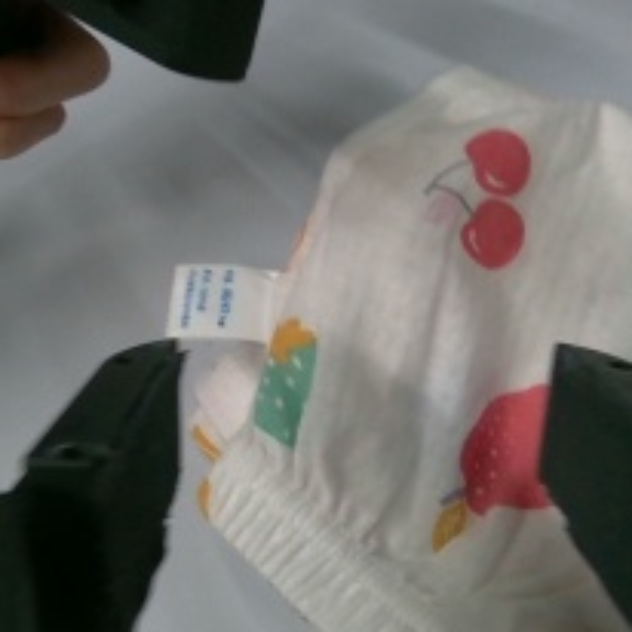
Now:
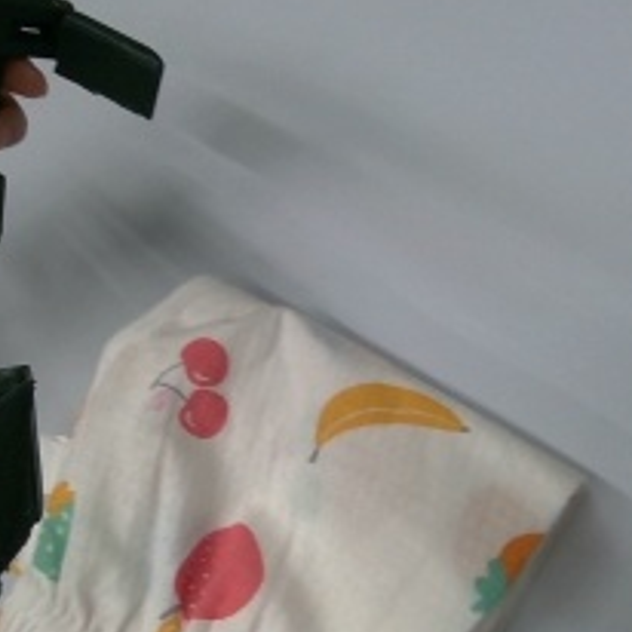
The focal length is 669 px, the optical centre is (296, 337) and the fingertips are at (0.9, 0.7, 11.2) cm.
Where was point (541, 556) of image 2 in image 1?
out of view
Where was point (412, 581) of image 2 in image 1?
out of view
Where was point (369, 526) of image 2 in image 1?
out of view
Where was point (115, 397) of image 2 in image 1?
[367, 206]
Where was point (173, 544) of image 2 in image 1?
[458, 406]
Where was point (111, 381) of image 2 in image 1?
[357, 189]
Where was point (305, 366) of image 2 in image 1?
out of view
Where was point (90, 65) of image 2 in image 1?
out of view
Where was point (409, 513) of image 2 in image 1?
out of view
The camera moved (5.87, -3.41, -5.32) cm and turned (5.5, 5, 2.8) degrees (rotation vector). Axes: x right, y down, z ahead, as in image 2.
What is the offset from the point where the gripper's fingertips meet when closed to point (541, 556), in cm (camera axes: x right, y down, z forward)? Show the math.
In image 1: out of view, so can't triangulate
Depth by eye ≈ 17.5 cm
Right of the camera = (x - centre x) · depth / focal length = (541 - 296) · 17.5 / 669 = 6.4 cm
Down from the camera = (y - centre y) · depth / focal length = (556 - 337) · 17.5 / 669 = 5.7 cm
Offset = (right, down, depth) - fingertips = (6.4, 5.7, 17.5) - (0.9, 0.7, 11.2) = (5.5, 5.0, 6.3) cm
Between the fingers? no
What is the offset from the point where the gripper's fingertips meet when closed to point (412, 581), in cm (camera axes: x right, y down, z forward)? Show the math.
In image 1: out of view, so can't triangulate
Depth by eye ≈ 16.9 cm
Right of the camera = (x - centre x) · depth / focal length = (412 - 296) · 16.9 / 669 = 2.9 cm
Down from the camera = (y - centre y) · depth / focal length = (581 - 337) · 16.9 / 669 = 6.2 cm
Offset = (right, down, depth) - fingertips = (2.9, 6.2, 16.9) - (0.9, 0.7, 11.2) = (2.0, 5.5, 5.7) cm
Between the fingers? no
